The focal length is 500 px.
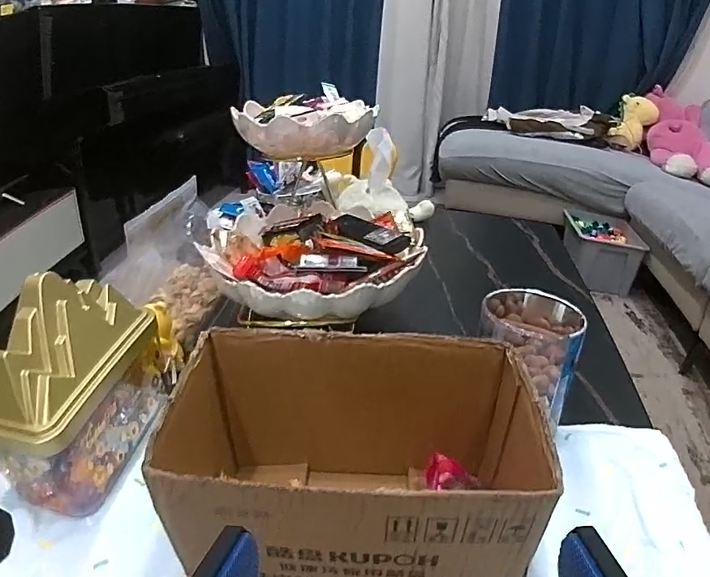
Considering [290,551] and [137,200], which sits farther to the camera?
[137,200]

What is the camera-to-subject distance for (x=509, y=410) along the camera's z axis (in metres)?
0.343

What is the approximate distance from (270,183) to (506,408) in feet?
2.421

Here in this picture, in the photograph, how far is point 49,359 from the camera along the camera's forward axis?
0.371m

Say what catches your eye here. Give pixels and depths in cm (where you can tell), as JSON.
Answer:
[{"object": "gold stepped lid", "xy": [66, 365], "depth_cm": 37.8}, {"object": "white tiered snack bowl", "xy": [317, 280]}, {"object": "open brown cardboard box", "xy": [354, 487]}]

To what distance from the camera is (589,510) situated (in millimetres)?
380

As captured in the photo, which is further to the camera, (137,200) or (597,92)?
(597,92)

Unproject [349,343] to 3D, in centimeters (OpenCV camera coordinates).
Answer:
(-0.4, 4.0, 36.2)

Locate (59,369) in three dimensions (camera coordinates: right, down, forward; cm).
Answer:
(-25.7, 5.6, 37.6)

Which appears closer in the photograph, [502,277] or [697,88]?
[502,277]

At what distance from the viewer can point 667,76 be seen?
2.204 metres

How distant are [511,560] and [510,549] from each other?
0.014 meters

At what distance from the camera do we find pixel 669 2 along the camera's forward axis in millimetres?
1985

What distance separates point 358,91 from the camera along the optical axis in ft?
8.083

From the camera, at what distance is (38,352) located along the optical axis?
36.6 cm

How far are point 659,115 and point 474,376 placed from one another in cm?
243.7

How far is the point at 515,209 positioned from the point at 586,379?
4.688 feet

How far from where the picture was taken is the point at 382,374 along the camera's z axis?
0.371 m
